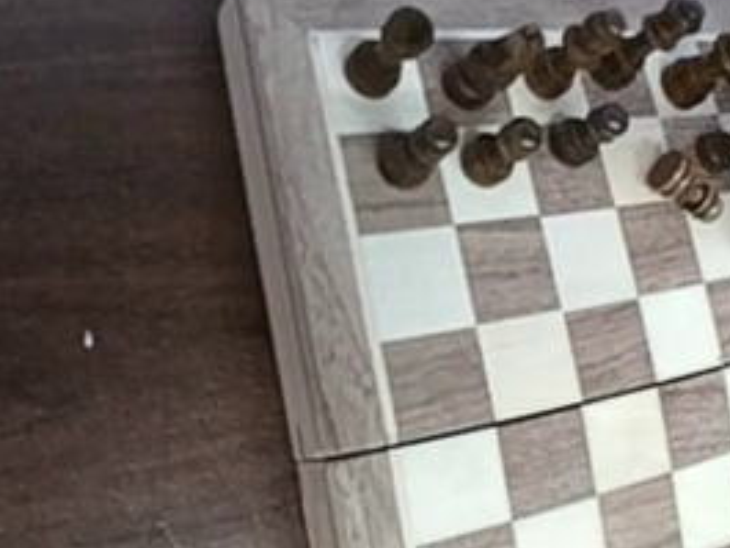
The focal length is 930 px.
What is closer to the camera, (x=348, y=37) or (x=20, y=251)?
(x=20, y=251)

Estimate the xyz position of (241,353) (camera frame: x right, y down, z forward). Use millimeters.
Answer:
(-35, 23, 263)

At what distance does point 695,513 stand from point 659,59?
0.157 m

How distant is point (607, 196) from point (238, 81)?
0.123 meters

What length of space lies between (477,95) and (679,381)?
114 mm

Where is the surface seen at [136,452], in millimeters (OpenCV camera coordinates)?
(-62, 50, 246)

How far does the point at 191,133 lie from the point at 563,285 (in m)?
0.121

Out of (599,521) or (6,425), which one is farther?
(599,521)

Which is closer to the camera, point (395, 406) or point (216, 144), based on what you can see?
point (395, 406)

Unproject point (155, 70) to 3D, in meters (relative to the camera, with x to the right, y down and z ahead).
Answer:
(-0.063, -0.062, 0.271)

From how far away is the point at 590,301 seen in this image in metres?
0.282

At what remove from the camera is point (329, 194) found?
0.839ft

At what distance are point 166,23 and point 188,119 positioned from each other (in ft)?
0.108

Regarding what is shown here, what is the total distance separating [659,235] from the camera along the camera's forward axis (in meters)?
0.298

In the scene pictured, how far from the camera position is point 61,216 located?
25.1 cm

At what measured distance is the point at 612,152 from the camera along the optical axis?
298 mm

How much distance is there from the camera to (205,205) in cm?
26.8

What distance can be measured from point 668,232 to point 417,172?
0.320 feet

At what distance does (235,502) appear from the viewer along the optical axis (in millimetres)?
253

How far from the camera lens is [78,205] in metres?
0.254

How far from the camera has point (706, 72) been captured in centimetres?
29.8
